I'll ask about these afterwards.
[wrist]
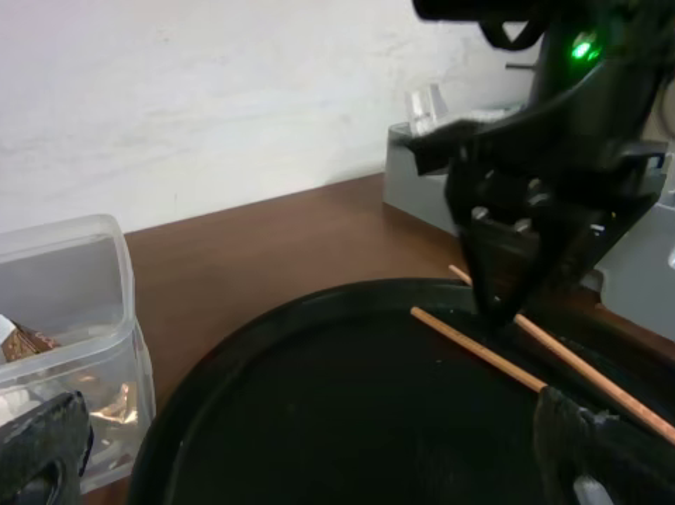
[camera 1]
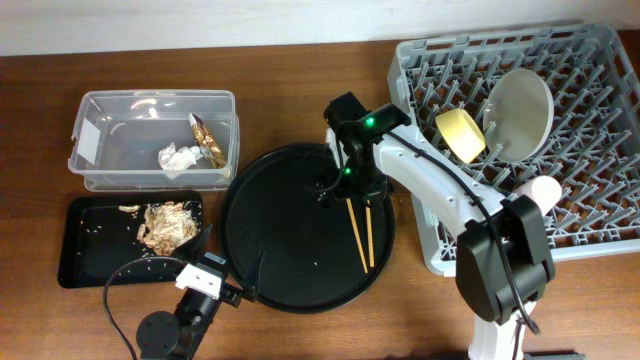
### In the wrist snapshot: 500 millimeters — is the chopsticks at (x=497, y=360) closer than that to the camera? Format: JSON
{"answer": true}

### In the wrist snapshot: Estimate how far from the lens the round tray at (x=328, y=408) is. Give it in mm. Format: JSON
{"answer_mm": 320}

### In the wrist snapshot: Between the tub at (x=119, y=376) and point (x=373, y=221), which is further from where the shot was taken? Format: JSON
{"answer": "point (x=373, y=221)"}

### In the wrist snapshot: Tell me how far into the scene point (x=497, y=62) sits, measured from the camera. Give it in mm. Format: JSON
{"answer_mm": 801}

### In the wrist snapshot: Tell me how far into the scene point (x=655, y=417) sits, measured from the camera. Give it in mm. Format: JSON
{"answer_mm": 298}

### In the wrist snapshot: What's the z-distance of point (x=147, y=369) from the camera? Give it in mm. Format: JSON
{"answer_mm": 330}

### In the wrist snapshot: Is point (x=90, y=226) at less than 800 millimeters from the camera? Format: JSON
{"answer": true}

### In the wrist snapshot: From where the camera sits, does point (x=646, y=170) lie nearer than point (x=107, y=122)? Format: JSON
{"answer": true}

